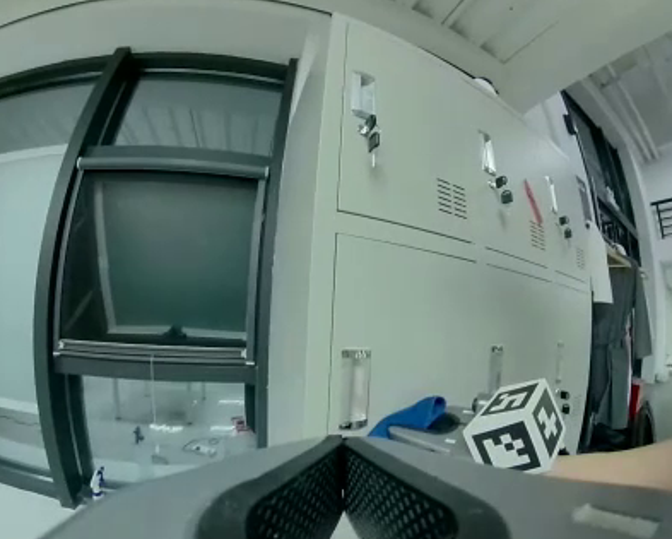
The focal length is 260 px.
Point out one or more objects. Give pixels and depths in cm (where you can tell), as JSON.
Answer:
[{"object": "dark-framed window", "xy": [129, 308]}, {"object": "blue cloth", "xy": [406, 414], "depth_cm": 29.8}]

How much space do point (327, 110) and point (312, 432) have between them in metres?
0.44

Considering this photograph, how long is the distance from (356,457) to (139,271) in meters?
1.21

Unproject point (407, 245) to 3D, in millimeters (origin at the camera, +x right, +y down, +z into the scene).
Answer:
(103, -36, 367)

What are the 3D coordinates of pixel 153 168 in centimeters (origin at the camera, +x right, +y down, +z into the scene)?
(-77.1, -45.5, 96.3)

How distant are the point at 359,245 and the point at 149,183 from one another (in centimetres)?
112.1

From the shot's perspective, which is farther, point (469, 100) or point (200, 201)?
point (200, 201)

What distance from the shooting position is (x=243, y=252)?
1065 mm

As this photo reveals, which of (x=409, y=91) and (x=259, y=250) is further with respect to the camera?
(x=259, y=250)

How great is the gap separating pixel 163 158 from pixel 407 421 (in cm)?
127.0

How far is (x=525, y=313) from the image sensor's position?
1.495ft

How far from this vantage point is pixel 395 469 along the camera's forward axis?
0.07 meters

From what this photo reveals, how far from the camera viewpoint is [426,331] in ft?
1.16

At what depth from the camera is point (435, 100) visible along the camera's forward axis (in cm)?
45.6

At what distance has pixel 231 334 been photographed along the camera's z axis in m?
1.02

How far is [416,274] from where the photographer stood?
0.36 meters

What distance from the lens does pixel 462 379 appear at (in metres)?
0.37

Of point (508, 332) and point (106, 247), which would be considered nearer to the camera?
point (508, 332)
